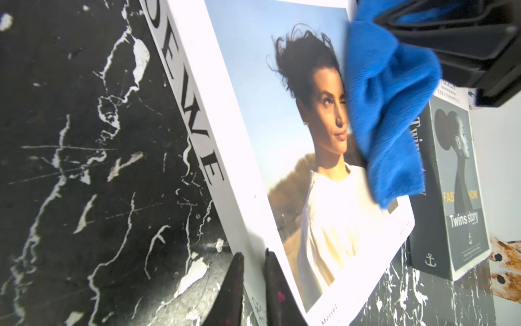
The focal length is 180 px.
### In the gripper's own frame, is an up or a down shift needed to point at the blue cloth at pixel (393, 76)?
up

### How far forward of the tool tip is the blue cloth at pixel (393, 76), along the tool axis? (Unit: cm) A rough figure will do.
10 centimetres

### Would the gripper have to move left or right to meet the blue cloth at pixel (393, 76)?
right

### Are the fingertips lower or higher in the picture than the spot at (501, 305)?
higher

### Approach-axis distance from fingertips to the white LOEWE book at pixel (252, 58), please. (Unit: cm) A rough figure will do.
7 centimetres

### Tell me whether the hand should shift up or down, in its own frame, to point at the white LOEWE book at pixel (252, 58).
up

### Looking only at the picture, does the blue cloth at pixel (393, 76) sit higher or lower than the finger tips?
higher

